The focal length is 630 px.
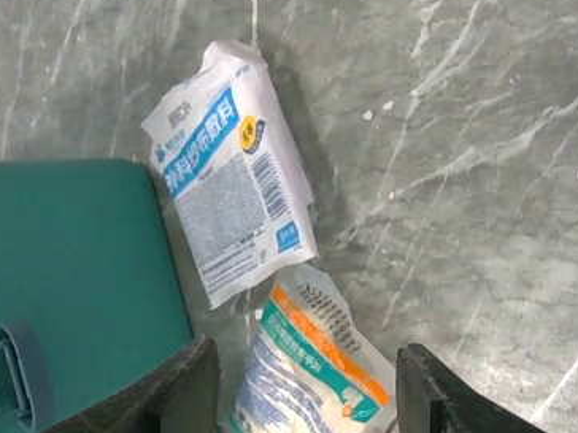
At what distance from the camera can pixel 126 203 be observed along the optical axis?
0.35 m

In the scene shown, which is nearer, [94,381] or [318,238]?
[318,238]

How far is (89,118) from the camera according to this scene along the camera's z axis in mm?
414

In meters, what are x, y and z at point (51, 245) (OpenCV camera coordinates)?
(-0.118, 0.015, 0.319)

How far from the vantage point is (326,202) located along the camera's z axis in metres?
0.29

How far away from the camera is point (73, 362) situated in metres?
0.31

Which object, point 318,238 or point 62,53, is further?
point 62,53

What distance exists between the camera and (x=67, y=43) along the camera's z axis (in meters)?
0.42

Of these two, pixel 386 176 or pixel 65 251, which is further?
pixel 65 251

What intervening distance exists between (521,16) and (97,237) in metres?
0.23

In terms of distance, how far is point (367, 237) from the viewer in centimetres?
27.4

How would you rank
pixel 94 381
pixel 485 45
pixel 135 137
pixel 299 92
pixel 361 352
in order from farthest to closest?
1. pixel 135 137
2. pixel 94 381
3. pixel 299 92
4. pixel 361 352
5. pixel 485 45

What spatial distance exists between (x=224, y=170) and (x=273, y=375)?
3.94 inches

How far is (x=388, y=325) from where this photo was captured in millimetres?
272

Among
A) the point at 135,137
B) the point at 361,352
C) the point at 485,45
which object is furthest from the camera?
the point at 135,137

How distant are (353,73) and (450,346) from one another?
12.2 cm

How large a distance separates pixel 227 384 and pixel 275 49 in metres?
0.18

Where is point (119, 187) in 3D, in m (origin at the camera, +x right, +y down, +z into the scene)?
(-0.092, -0.015, 0.352)

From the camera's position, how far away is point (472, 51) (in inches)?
9.15

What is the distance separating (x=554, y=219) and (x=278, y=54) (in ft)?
0.48

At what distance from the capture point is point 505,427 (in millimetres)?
85

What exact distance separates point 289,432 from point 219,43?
0.18 metres

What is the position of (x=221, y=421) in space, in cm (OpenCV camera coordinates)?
(-3.9, 11.7, 35.1)
